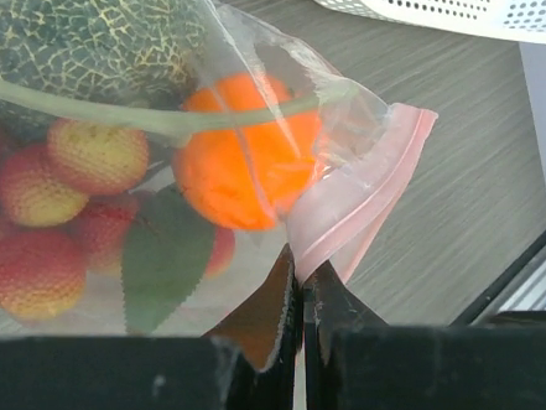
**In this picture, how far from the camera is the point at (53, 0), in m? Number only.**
0.191

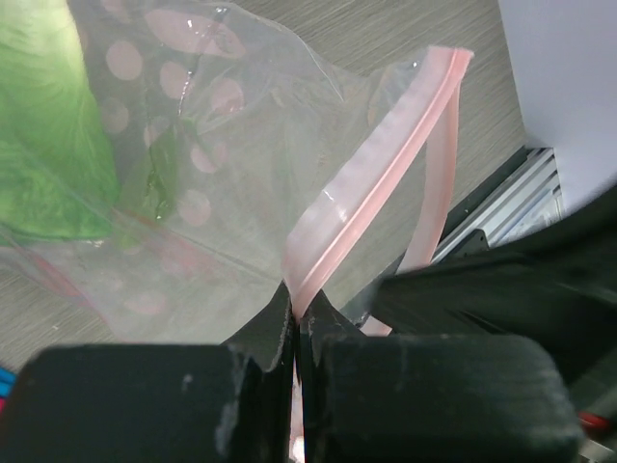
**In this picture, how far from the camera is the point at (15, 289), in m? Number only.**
0.283

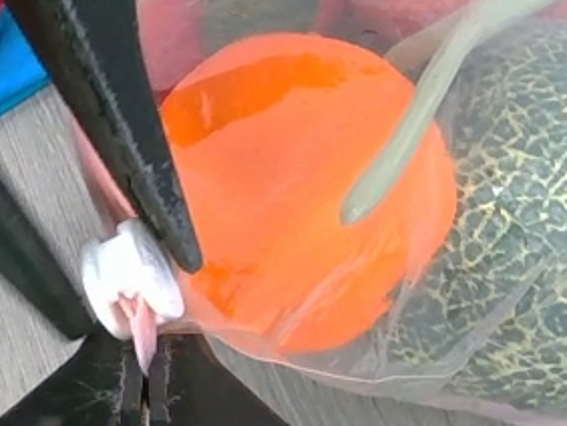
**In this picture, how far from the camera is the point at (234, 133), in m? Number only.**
0.191

